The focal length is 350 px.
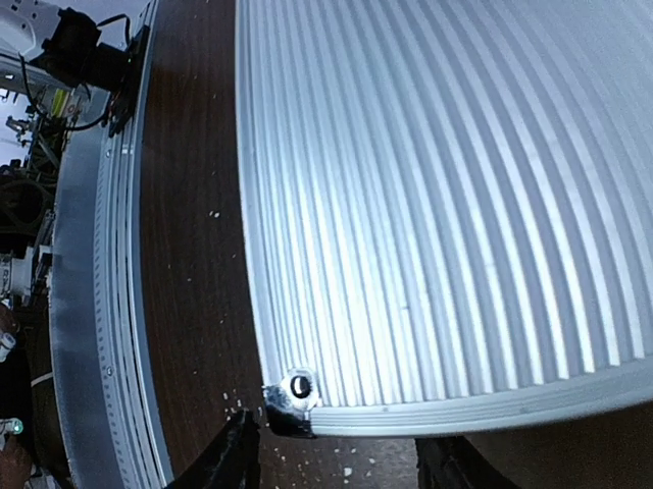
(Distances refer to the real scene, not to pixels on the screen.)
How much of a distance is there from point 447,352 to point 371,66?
0.070 m

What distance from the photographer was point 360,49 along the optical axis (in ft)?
0.270

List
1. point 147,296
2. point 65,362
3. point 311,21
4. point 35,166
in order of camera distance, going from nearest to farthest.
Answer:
point 311,21 → point 147,296 → point 65,362 → point 35,166

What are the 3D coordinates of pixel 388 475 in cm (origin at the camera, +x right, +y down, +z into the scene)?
(2.5, 10.1, 12.5)

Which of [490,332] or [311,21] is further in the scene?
[311,21]

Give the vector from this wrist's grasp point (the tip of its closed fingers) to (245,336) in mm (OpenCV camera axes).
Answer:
(-50, -2, 93)

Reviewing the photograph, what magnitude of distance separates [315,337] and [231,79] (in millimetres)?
217

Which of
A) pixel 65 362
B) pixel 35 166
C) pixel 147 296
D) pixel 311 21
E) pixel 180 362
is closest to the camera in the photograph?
pixel 311 21

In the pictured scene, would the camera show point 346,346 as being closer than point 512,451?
Yes

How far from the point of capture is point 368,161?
78 millimetres

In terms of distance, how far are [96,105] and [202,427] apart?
62.1 cm

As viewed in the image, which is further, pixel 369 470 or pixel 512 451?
pixel 369 470

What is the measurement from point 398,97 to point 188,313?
0.669ft

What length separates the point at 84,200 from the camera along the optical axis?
44.9 cm

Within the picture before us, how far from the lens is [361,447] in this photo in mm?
135

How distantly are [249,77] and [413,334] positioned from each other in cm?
9.6

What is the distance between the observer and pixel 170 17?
354 mm

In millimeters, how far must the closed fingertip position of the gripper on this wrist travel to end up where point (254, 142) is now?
89

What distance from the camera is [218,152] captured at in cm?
22.2

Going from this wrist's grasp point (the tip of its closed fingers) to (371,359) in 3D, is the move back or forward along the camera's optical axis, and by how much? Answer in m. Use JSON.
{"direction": "back", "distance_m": 0.021}

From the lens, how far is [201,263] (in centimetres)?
21.8

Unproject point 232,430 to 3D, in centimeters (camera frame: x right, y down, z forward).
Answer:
(-2.6, 4.8, 7.8)

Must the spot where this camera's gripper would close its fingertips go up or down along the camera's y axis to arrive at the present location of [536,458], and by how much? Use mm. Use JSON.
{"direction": "down", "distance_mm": 24}

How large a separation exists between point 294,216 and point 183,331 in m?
0.180

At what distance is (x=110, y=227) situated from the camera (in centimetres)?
34.2

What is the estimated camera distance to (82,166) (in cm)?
50.2

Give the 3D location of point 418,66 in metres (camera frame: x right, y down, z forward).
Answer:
(0.021, -0.041, 0.072)
